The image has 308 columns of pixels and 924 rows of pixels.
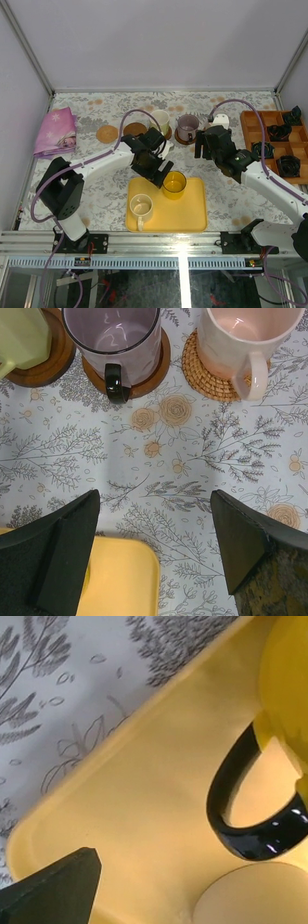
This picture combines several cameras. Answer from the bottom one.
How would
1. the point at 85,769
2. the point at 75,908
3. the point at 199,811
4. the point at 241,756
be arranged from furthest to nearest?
the point at 199,811 > the point at 85,769 > the point at 241,756 > the point at 75,908

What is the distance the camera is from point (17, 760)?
0.20 metres

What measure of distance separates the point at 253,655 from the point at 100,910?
0.503 feet

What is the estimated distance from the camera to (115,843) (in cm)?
21.7

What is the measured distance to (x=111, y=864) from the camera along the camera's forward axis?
0.730 feet

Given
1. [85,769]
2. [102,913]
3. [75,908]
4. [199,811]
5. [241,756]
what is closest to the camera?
[75,908]

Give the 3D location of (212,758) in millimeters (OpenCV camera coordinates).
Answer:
(27, -5, 196)

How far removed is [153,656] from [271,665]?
0.159 ft

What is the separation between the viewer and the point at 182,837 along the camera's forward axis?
8.54 inches

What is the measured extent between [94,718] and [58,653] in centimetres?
2.9

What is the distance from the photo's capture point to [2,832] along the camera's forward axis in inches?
8.40

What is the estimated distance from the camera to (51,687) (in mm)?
181

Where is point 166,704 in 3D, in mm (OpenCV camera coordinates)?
(6, -27, 182)

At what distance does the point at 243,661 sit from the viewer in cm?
17.6

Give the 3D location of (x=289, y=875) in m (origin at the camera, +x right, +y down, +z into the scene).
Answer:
(0.074, 0.058, 0.221)

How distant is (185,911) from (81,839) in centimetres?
7.8

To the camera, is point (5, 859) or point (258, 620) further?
point (5, 859)

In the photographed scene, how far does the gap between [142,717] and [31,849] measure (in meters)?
0.09

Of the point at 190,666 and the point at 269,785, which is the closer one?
the point at 190,666

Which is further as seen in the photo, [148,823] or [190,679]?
[148,823]

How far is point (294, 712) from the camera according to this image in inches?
5.03

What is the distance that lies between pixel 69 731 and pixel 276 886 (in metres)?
0.13

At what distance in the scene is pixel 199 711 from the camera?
7.29 inches
